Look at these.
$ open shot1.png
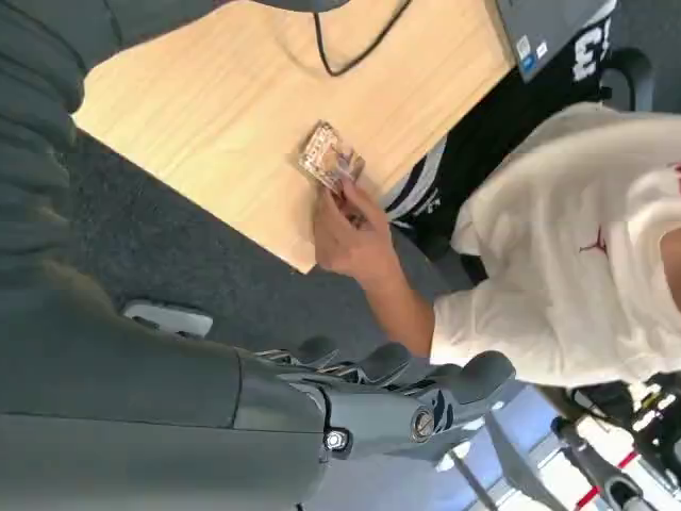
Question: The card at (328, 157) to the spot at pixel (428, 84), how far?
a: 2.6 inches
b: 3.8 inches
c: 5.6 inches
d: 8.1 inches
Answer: c: 5.6 inches

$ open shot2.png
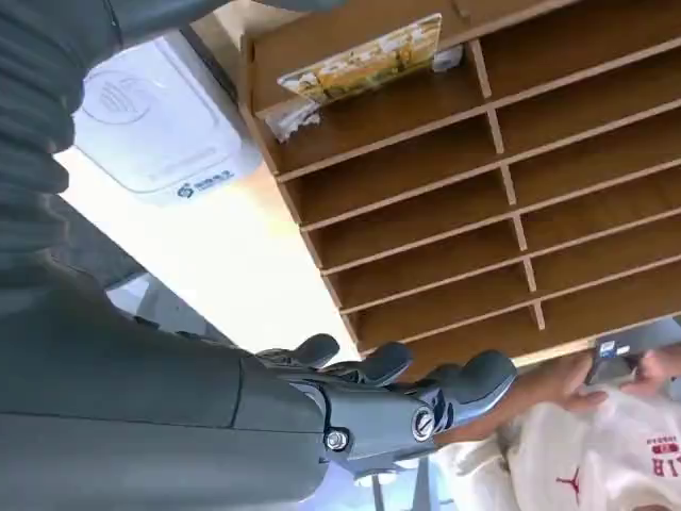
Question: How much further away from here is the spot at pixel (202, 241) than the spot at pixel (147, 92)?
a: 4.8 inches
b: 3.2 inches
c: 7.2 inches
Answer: a: 4.8 inches

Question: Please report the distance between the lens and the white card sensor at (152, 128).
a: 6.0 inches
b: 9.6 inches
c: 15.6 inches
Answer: b: 9.6 inches

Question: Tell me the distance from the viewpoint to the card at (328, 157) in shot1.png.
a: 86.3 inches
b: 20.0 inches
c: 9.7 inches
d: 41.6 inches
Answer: b: 20.0 inches

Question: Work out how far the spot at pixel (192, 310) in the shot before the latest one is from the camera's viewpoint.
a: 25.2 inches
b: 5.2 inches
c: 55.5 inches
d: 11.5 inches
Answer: c: 55.5 inches

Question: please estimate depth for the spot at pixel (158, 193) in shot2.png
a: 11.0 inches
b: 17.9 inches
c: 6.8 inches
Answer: a: 11.0 inches

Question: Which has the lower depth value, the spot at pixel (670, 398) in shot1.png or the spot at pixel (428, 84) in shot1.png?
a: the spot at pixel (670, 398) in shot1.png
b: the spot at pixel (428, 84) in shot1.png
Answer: b: the spot at pixel (428, 84) in shot1.png

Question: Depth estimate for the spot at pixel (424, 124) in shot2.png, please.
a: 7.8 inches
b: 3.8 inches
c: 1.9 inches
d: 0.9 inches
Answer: a: 7.8 inches

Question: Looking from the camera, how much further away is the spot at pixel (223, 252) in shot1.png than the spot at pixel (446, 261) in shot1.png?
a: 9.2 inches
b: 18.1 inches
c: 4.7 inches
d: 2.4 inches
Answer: b: 18.1 inches

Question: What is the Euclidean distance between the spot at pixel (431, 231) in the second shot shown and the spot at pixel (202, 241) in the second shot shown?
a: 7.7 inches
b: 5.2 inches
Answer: a: 7.7 inches

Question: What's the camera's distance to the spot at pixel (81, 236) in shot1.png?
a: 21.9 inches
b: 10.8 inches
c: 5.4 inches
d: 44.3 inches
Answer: d: 44.3 inches

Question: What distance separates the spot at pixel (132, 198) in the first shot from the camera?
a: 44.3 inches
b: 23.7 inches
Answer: a: 44.3 inches

